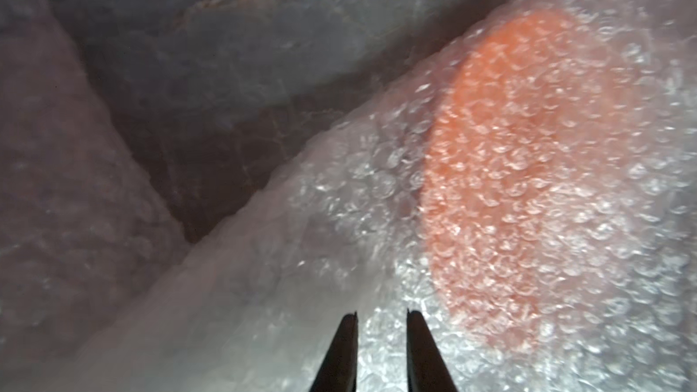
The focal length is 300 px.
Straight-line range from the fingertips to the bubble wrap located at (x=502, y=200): 0.062 m.
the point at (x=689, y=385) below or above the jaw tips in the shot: Below.
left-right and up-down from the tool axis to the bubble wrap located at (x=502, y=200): Right: 0.047 m, up: 0.021 m.
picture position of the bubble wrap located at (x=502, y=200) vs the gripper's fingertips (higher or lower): Higher.
